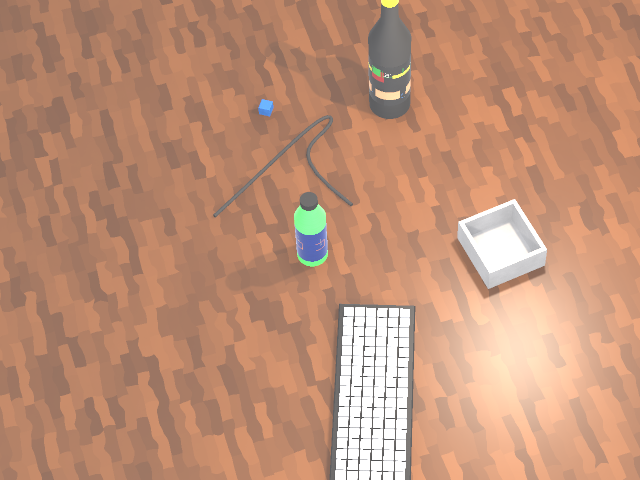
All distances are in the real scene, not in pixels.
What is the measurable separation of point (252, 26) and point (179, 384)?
78.1cm

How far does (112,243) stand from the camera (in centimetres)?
296.6

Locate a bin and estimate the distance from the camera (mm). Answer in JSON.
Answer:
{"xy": [501, 243], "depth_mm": 2934}

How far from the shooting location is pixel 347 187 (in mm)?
3014

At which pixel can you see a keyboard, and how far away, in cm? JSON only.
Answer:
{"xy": [373, 393], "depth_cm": 277.0}

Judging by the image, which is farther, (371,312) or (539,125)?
(539,125)

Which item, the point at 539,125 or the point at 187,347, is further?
the point at 539,125

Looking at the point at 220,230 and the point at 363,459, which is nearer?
the point at 363,459

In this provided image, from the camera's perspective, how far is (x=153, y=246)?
2960mm

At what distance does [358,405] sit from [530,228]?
439 millimetres

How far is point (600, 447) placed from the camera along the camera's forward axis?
107.01 inches

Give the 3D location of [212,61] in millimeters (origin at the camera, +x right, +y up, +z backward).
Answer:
(-203, 338, -3183)

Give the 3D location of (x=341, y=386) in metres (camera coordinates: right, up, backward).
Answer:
(0.035, -0.242, -2.776)

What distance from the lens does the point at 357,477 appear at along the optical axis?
268.9 cm

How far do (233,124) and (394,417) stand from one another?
0.678m

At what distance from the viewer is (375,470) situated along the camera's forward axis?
8.836ft

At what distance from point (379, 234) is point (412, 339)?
227 mm

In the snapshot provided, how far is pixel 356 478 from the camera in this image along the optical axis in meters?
2.685

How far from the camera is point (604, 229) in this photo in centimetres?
294.6
